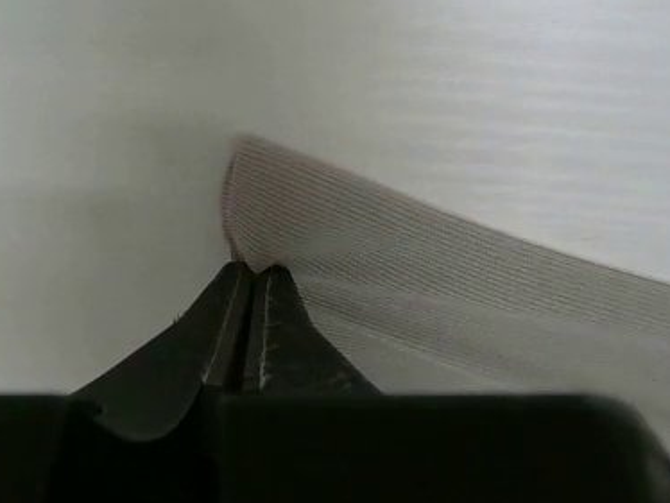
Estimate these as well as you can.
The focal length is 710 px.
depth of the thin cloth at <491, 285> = 14.6 cm
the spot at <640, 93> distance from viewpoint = 12.4 cm
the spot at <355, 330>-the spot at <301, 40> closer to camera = The spot at <301, 40>
